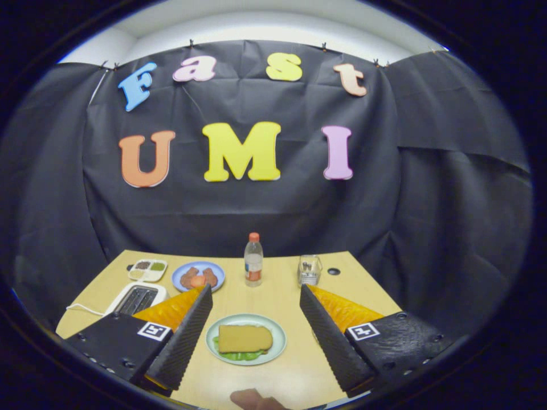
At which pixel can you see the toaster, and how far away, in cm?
(136,298), 27.8 cm

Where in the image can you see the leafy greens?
[239,356]

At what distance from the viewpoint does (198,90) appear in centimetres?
67.1

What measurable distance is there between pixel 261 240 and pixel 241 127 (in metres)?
0.635

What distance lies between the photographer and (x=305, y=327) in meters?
0.400

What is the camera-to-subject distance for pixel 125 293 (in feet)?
0.900

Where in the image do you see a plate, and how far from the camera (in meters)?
(279, 335), 0.353 meters

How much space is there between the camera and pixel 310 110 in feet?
2.582

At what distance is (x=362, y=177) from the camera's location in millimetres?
899

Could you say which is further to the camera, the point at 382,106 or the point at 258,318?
the point at 382,106

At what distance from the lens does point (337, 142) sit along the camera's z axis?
0.833m

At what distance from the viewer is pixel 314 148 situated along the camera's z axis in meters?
0.839

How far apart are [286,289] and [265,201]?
0.471 metres

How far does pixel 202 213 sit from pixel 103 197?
1.990ft

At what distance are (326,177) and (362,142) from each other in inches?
12.17

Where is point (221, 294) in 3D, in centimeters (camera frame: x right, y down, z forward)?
(-17.3, 35.2, 53.7)

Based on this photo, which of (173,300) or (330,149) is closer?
(173,300)

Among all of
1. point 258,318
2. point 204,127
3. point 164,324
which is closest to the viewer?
point 164,324

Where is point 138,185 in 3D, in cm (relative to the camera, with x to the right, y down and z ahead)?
(-66.0, -11.6, 72.1)

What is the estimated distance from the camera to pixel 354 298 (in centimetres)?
51.0
